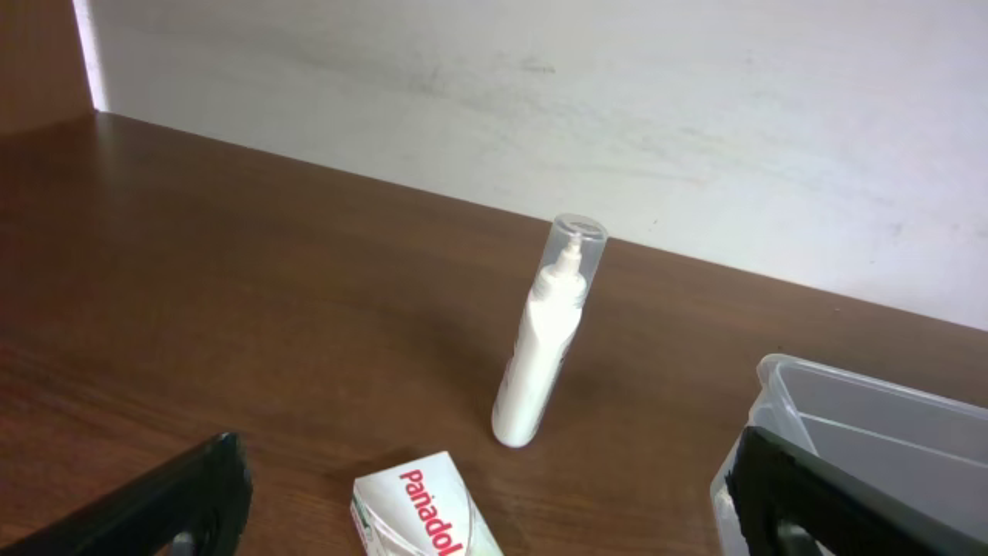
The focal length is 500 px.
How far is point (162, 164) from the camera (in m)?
0.545
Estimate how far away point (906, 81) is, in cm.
51.1
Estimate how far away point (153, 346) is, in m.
0.318
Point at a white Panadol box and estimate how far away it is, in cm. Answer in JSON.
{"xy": [420, 510], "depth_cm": 23.0}
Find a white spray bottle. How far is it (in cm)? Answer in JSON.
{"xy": [539, 355], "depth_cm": 27.1}
